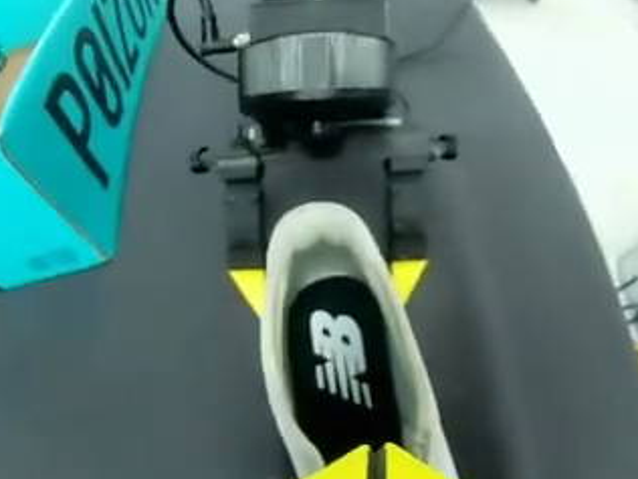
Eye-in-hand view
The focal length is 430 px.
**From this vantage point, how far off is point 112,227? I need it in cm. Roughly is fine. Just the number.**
32

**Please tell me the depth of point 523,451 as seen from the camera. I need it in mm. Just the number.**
232

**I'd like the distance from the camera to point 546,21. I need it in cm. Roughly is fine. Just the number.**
168

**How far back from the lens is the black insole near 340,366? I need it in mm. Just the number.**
236

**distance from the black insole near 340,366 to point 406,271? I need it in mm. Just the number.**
66

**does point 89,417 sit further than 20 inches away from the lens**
no

